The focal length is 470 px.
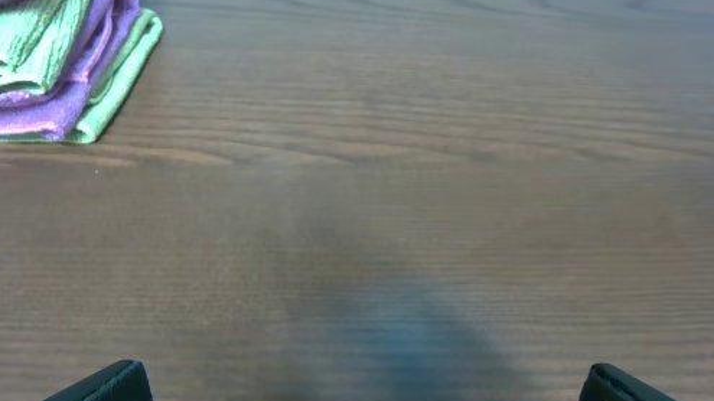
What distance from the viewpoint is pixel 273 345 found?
0.739 feet

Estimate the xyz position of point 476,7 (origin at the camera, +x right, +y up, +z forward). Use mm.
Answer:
(121, 194, 480)

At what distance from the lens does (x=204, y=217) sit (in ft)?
0.909

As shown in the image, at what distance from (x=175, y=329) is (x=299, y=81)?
22.1 cm

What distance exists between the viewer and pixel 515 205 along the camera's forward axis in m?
0.296

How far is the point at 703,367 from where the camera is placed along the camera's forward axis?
0.748 feet

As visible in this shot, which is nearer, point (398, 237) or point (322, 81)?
point (398, 237)

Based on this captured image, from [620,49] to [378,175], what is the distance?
294 mm

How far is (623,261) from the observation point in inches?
10.67

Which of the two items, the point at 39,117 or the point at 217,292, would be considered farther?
the point at 39,117

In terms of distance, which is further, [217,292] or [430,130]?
[430,130]

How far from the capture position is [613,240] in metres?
0.282

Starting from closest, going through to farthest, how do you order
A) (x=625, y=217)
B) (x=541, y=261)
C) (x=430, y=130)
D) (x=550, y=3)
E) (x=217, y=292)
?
1. (x=217, y=292)
2. (x=541, y=261)
3. (x=625, y=217)
4. (x=430, y=130)
5. (x=550, y=3)

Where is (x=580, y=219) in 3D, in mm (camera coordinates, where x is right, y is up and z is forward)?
(140, -12, 292)

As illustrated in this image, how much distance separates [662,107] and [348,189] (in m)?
0.276

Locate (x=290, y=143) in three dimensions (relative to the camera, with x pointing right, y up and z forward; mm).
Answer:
(-46, 39, 325)

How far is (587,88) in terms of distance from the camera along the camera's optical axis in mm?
392

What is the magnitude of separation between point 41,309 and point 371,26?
34.7 centimetres

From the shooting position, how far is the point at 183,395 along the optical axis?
207mm

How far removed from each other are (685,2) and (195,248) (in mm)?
578

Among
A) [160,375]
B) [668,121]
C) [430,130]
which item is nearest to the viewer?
[160,375]

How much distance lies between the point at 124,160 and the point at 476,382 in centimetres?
25.2

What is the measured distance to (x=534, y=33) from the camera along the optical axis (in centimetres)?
45.1
